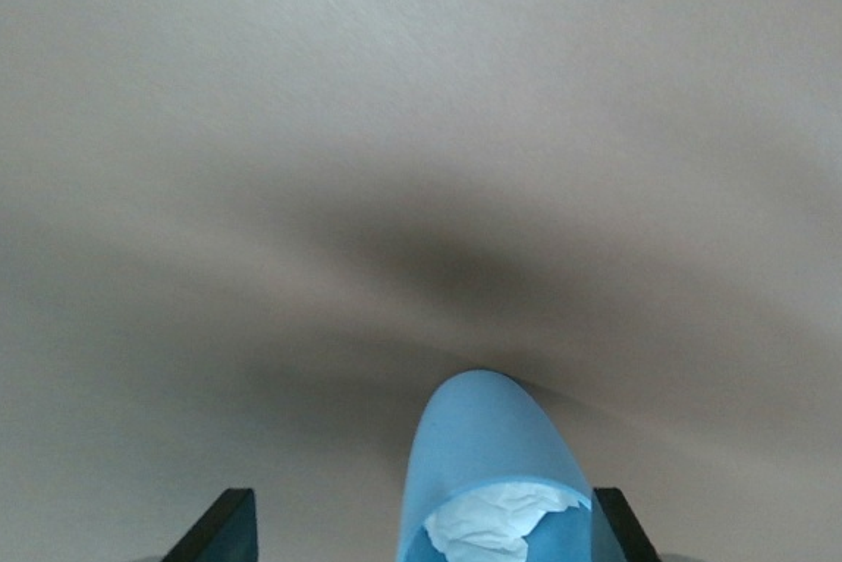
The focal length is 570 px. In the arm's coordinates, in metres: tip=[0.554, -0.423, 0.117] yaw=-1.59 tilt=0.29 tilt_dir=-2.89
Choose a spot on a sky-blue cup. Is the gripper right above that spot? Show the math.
Sky-blue cup: pixel (483, 432)
Spot straight below the gripper: (418, 322)
Error right in the picture: about 0.022 m
Error up in the picture: about -0.016 m
Picture right, in the arm's axes = (cos(yaw), sin(yaw)) = (cos(-1.59), sin(-1.59)) = (-0.019, -1.000)
Picture up, in the arm's axes = (-sin(yaw), cos(yaw)) = (1.000, -0.019)
Move = error right * picture right + error up * picture up = 0.022 * (-0.019, -1.000) + (-0.016) * (1.000, -0.019) = (-0.016, -0.022) m
New position = tip + move = (0.554, -0.423) + (-0.016, -0.022) = (0.538, -0.445) m
Length of the move = sqrt((-0.016)^2 + (-0.022)^2) = 0.027 m
Lined up (within 0.02 m)? 0.027 >= 0.02, so no
